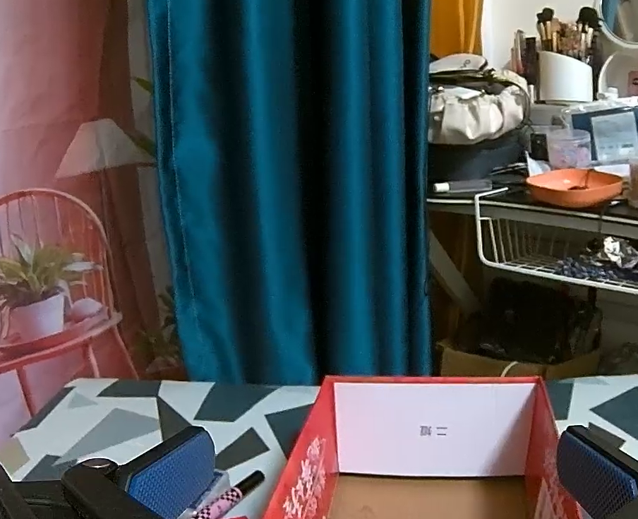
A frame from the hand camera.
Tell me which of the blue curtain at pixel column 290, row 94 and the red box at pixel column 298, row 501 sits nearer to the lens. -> red box
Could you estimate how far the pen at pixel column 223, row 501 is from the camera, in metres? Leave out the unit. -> 0.500
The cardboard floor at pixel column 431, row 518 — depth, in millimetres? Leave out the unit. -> 468
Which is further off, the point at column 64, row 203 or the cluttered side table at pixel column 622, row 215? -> point at column 64, row 203
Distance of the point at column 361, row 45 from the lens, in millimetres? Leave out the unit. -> 689
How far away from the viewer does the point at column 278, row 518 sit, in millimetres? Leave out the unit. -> 353
